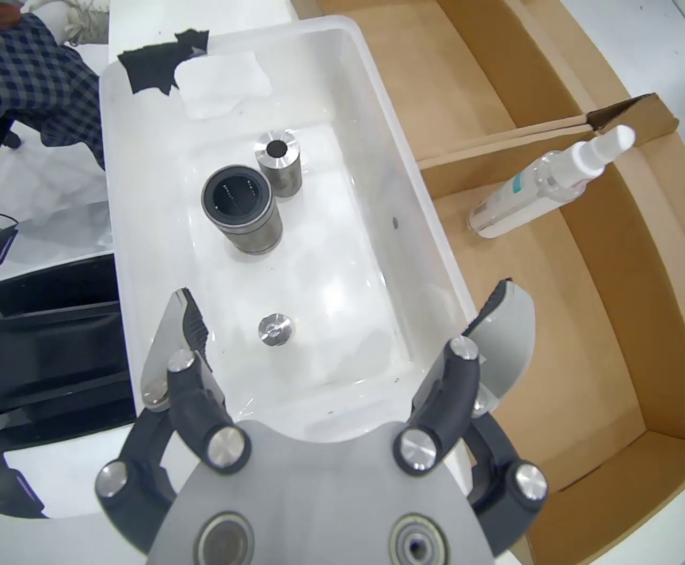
From the viewpoint of this photo, the smaller steel sleeve seen at (278, 165) is 21 cm away.
From the viewpoint of this photo, the surface at (298, 224) is 26 cm away.
From the viewpoint of this photo, the small stud seen at (276, 330) is 19 cm away.
From the viewpoint of this photo, the surface at (511, 41) is 26 cm away.
